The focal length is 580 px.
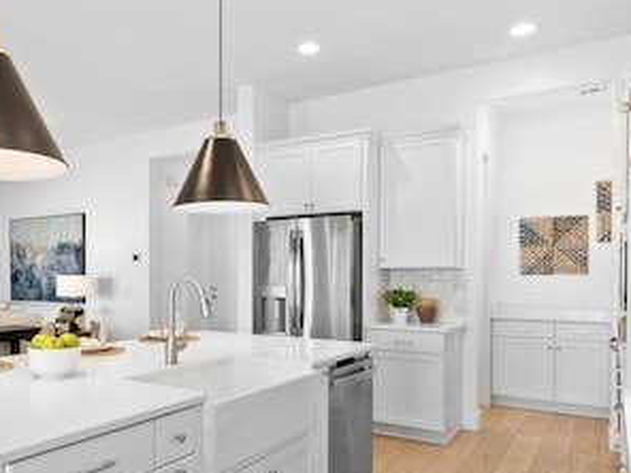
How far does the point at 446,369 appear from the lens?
4.37 meters

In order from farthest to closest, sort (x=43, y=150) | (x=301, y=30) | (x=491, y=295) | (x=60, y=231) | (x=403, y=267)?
(x=60, y=231), (x=491, y=295), (x=403, y=267), (x=301, y=30), (x=43, y=150)

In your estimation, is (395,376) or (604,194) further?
(604,194)

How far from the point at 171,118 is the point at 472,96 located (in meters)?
2.97

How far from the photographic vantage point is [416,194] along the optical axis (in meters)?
4.82

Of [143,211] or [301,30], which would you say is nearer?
[301,30]

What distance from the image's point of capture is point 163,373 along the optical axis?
2.27 metres

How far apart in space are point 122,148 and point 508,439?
5074 millimetres

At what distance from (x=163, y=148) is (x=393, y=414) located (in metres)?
3.87

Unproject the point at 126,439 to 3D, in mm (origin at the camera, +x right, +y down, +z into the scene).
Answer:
(-535, 574, 1519)

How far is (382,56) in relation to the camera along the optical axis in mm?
4577

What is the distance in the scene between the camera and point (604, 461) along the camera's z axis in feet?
13.3

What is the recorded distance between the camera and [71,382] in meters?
1.97

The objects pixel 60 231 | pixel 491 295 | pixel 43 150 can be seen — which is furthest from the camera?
pixel 60 231

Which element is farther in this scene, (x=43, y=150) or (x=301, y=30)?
(x=301, y=30)

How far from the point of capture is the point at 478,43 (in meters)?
4.44

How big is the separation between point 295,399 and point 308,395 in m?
0.14

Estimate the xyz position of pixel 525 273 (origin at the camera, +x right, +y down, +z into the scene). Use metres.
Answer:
(1.93, 0.38, 5.91)

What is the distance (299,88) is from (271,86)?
0.25 metres

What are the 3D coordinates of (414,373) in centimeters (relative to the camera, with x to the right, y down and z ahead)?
(70, 103, 439)

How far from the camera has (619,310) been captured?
433 cm

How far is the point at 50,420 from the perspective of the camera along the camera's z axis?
1438 mm

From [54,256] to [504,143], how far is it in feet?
17.9
